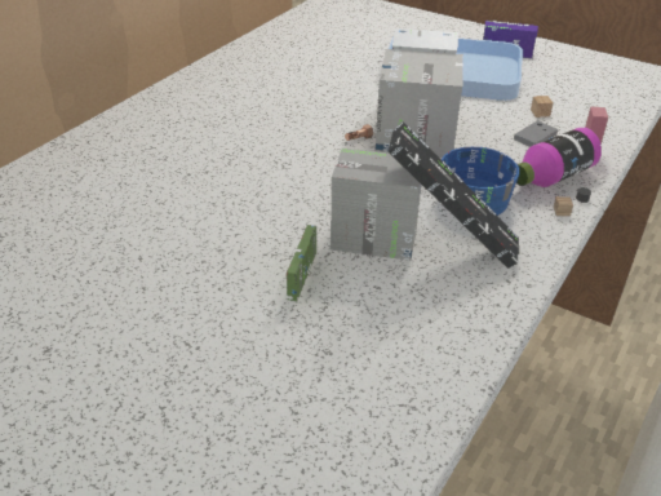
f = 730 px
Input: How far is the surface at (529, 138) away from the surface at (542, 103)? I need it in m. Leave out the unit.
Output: 0.093
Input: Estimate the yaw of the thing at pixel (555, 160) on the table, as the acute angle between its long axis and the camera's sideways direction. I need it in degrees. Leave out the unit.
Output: 35
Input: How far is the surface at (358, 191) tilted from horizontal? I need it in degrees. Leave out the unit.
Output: 90
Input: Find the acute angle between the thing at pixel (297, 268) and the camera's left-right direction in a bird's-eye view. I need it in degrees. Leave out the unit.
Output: 77
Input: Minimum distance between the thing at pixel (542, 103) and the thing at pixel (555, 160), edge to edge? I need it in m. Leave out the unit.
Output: 0.116
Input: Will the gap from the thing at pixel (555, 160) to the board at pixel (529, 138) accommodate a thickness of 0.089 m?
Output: no
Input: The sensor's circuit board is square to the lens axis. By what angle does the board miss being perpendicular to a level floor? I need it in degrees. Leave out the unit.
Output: 39
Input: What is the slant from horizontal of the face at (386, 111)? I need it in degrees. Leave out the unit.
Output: 90
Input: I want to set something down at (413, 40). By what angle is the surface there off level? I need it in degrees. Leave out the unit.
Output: 24
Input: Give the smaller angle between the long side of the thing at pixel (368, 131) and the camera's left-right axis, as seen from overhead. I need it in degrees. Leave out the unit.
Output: 28
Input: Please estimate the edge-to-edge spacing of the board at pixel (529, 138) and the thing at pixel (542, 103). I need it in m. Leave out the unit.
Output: 0.026
